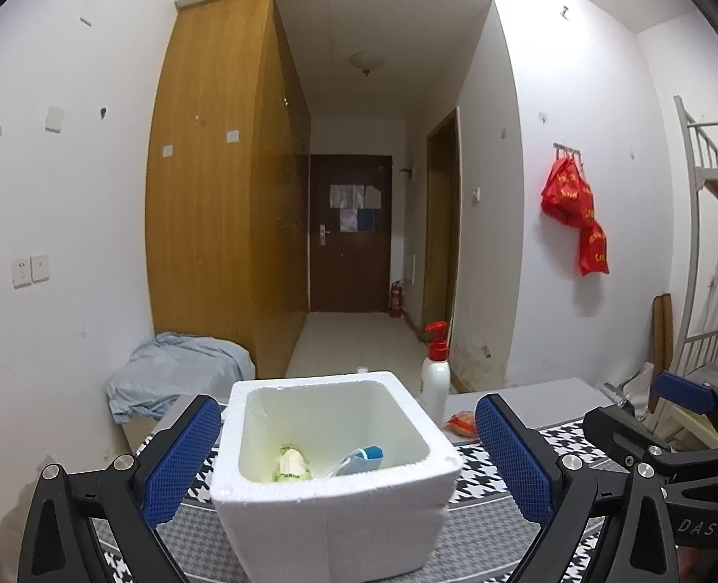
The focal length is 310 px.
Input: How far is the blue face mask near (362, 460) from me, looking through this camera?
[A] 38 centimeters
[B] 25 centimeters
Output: B
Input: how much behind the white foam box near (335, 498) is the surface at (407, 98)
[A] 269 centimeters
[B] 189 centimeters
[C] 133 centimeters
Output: A
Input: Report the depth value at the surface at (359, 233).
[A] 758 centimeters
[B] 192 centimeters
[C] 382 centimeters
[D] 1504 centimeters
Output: C
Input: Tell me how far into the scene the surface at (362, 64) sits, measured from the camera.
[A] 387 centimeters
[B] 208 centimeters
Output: B
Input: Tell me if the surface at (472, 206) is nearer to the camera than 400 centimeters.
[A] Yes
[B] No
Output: A
